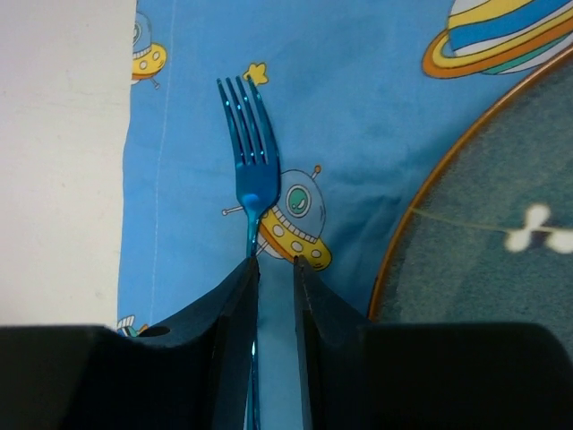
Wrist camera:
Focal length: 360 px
How long is a straight line from the fingertips to the fork @ column 246, row 170? Roughly is fine.
Answer: 4 cm
